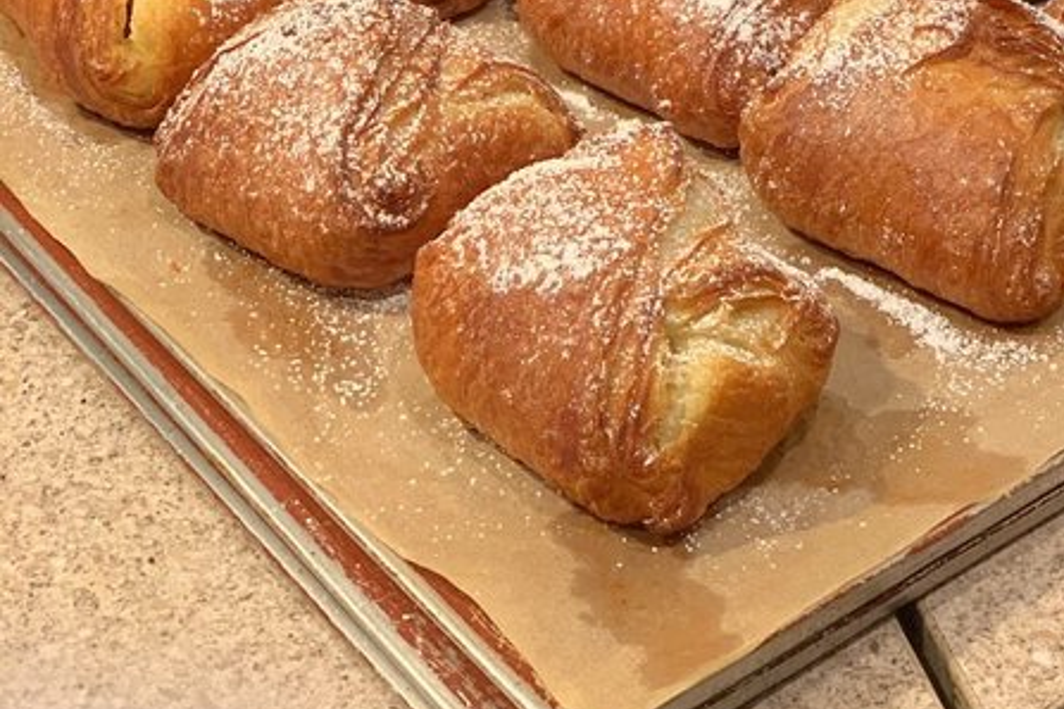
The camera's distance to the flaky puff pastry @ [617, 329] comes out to 58 cm.
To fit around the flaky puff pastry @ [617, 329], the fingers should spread 9 cm.
